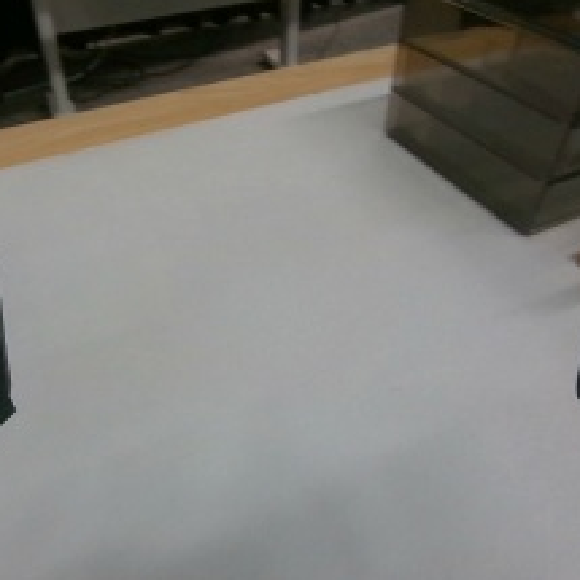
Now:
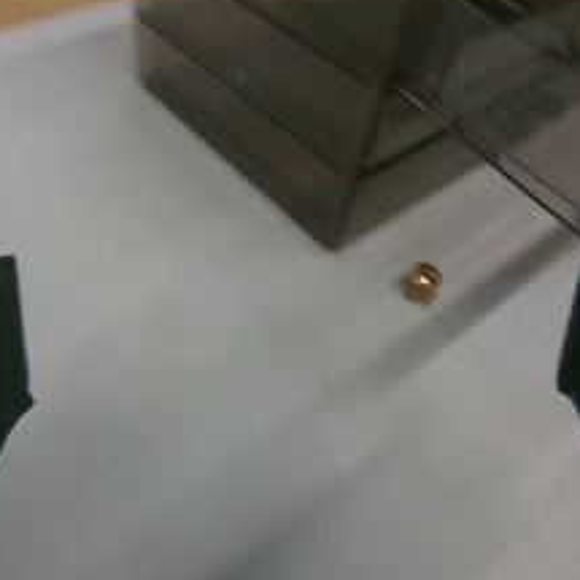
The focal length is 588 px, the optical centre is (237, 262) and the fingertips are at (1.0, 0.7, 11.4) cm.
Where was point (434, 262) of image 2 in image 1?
out of view
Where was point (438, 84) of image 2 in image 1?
out of view
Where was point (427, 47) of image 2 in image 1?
out of view
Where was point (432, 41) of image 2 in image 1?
out of view
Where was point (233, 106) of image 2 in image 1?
[458, 145]
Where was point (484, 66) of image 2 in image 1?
out of view
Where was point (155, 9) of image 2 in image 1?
[404, 85]
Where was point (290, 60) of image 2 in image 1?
[505, 113]
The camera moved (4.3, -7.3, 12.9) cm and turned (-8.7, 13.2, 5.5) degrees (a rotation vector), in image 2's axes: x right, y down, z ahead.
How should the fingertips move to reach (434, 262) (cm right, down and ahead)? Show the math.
In image 1: out of view, so can't triangulate
Depth ≈ 22.0 cm
Right of the camera = (x − centre x) × depth ÷ focal length = (434 − 237) × 22.0 ÷ 588 = 7.4 cm
Down from the camera = (y − centre y) × depth ÷ focal length = (262 − 262) × 22.0 ÷ 588 = 0.0 cm
From the fingertips = (right, down, depth) − fingertips = (7.4, 0.0, 22.0) − (1.0, 0.7, 11.4) = (6.4, -0.7, 10.6) cm
Between the fingers? no
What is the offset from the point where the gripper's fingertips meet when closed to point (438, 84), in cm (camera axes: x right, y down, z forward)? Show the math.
In image 1: out of view, so can't triangulate
Depth ≈ 15.6 cm
Right of the camera = (x − centre x) × depth ÷ focal length = (438 − 237) × 15.6 ÷ 588 = 5.3 cm
Down from the camera = (y − centre y) × depth ÷ focal length = (84 − 262) × 15.6 ÷ 588 = -4.7 cm
From the fingertips = (right, down, depth) − fingertips = (5.3, -4.7, 15.6) − (1.0, 0.7, 11.4) = (4.3, -5.4, 4.2) cm
Between the fingers? no
